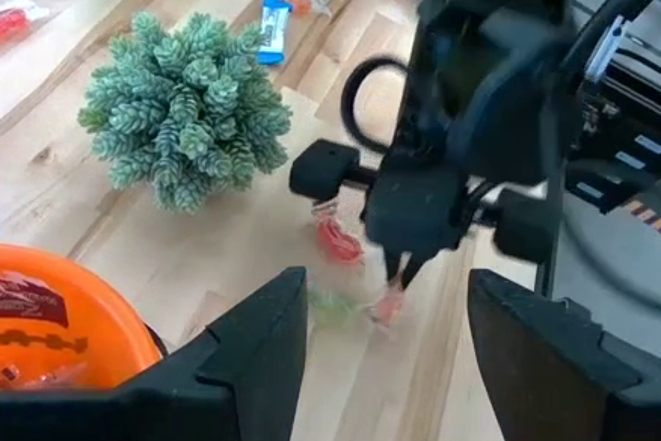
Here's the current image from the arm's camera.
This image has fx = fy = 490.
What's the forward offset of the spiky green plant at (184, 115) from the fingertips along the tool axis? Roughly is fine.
About 21 centimetres, forward only.
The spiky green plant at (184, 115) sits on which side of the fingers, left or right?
My answer: left.
